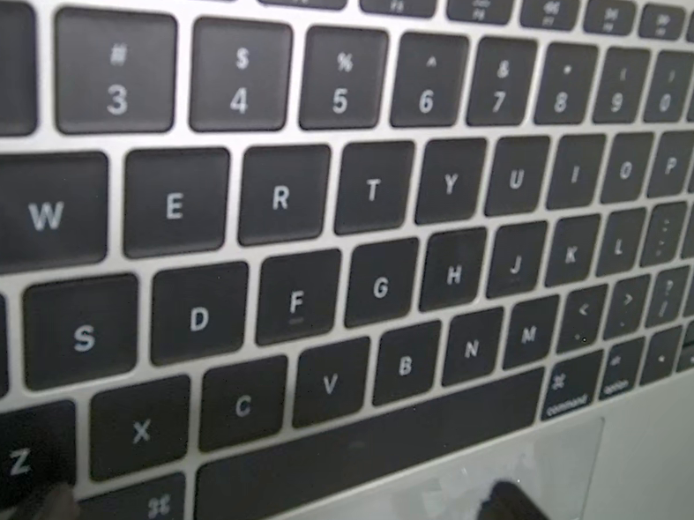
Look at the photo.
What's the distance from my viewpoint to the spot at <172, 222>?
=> roughly 90 mm
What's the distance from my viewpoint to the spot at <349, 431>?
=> roughly 127 mm
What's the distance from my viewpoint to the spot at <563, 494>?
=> roughly 183 mm
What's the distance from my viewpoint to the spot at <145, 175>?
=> roughly 85 mm
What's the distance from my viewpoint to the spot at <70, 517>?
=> roughly 97 mm
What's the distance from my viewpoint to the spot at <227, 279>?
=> roughly 99 mm
